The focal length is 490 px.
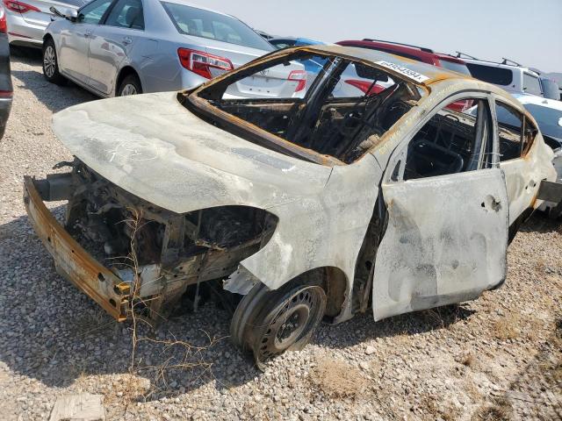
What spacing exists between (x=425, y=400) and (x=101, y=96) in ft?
18.5

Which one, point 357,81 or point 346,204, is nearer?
point 346,204

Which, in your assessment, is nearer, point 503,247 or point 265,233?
point 265,233

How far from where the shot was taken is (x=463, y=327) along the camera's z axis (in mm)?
3814

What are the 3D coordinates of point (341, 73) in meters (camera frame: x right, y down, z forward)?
(0.49, -1.12, 4.01)

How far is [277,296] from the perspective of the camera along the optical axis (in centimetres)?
262

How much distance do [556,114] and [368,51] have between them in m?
3.96

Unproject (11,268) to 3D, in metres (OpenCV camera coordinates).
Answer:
(-1.74, 0.38, 3.19)

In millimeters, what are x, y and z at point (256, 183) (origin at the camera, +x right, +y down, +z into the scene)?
(-121, -134, 2467)

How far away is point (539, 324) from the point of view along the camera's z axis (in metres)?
4.11

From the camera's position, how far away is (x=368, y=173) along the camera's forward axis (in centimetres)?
272

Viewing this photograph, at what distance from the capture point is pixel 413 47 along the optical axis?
9289 mm

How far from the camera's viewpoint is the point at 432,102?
3.01 metres

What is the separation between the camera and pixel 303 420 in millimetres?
2551

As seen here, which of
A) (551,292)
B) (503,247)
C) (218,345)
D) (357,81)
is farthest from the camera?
(357,81)

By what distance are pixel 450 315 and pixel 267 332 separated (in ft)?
6.20

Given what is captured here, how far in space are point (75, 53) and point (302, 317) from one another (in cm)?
561

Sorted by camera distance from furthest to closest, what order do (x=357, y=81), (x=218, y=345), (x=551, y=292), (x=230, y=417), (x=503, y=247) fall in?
(x=357, y=81), (x=551, y=292), (x=503, y=247), (x=218, y=345), (x=230, y=417)

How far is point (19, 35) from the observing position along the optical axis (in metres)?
8.93

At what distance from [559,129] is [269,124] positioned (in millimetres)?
4085

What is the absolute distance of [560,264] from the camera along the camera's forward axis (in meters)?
5.41

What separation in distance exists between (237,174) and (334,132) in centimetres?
169

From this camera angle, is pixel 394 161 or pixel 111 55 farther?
pixel 111 55
